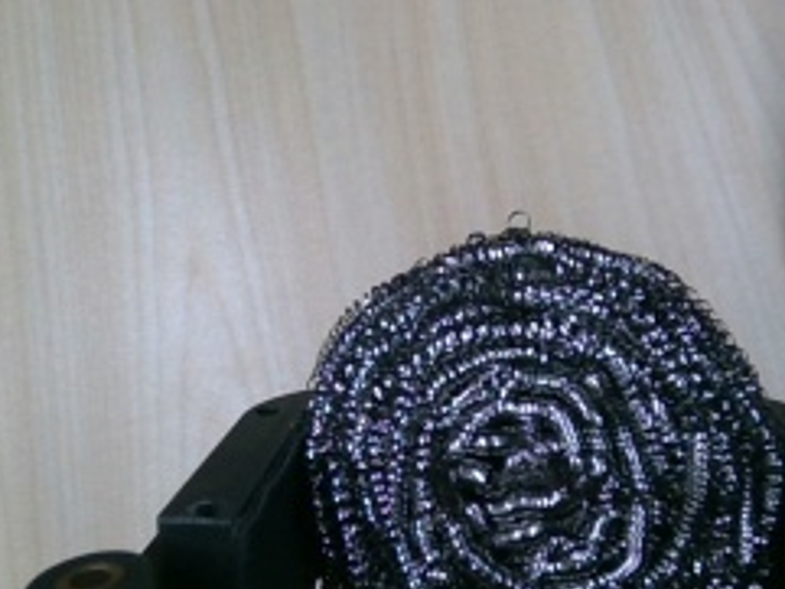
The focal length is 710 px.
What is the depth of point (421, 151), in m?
0.190
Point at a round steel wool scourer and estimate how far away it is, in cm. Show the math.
Position in the image: (542, 453)
Endpoints: (322, 580), (748, 368)
Size in the image = √((748 - 322)² + (580 - 368)²) = 476 px
Real size ≈ 4.7 cm
Depth = focal length · real size / size in the image = 710 · 4.7 / 476 = 7.0 cm
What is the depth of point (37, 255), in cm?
19.0
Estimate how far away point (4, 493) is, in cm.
18.0
